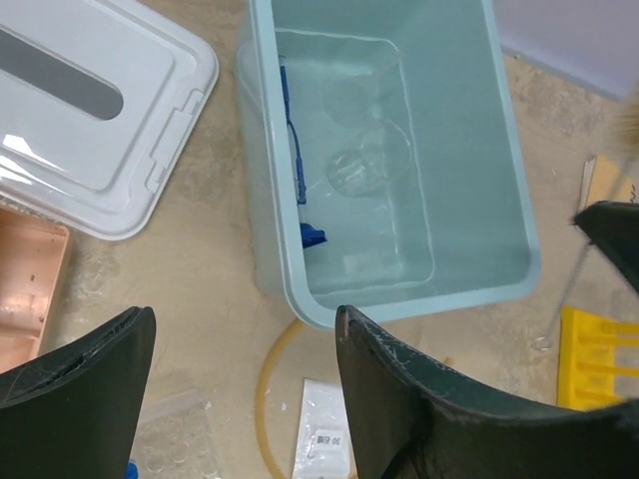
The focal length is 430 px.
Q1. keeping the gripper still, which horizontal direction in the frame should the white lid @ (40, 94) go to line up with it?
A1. Right

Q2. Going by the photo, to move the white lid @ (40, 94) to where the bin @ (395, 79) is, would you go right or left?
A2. Right

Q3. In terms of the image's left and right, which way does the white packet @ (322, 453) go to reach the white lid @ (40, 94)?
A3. Left

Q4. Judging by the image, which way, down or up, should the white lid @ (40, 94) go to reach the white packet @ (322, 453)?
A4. Down

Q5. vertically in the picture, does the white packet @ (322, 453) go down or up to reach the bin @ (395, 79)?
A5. Up

